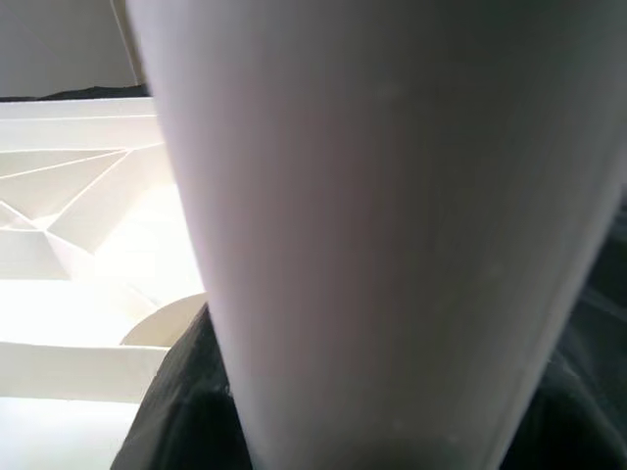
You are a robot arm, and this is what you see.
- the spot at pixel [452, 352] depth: 55 millimeters
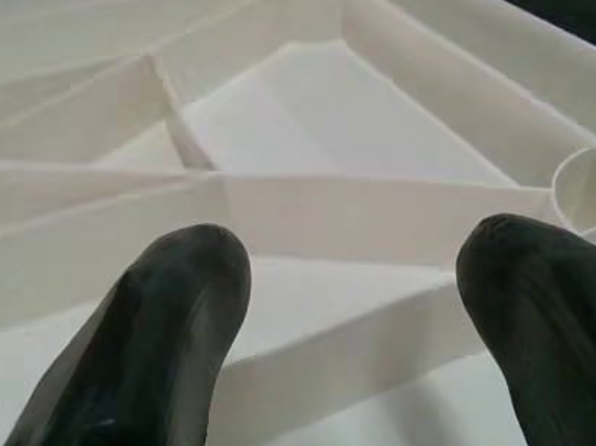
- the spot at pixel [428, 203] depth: 171 millimeters
